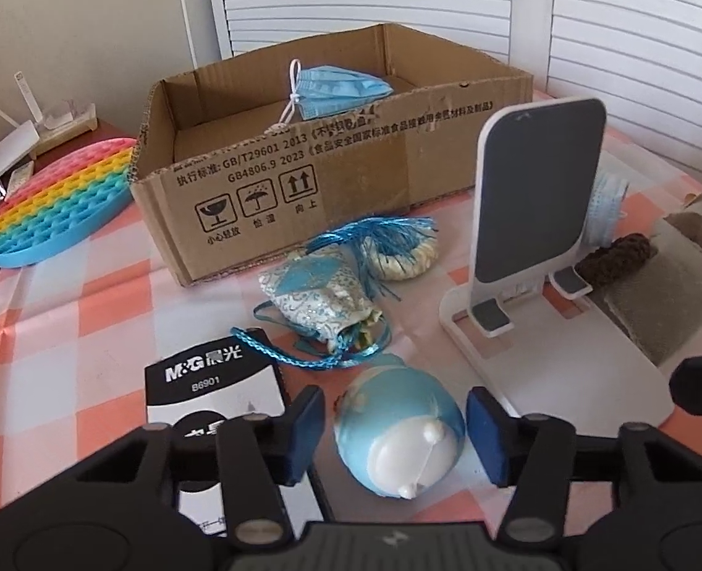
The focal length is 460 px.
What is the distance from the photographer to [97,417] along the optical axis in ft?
0.691

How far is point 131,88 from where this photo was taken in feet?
2.874

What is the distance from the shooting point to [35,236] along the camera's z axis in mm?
325

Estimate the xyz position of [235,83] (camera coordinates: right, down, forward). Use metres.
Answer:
(-0.122, -0.205, 0.430)

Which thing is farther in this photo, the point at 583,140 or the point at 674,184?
the point at 674,184

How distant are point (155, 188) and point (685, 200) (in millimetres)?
350

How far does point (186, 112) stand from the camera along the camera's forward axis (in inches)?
16.76

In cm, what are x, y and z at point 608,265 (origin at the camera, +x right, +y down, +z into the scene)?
(12.8, -1.0, 20.4)

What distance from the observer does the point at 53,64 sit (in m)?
0.714

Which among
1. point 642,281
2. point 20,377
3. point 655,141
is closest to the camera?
point 642,281

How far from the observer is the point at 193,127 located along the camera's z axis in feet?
1.429

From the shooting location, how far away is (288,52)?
1.407 feet

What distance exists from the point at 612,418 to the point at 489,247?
92mm

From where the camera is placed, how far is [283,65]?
1.429 ft

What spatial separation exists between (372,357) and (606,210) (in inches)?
5.11

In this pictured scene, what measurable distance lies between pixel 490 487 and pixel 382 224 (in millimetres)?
160

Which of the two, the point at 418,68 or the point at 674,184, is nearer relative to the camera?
the point at 674,184

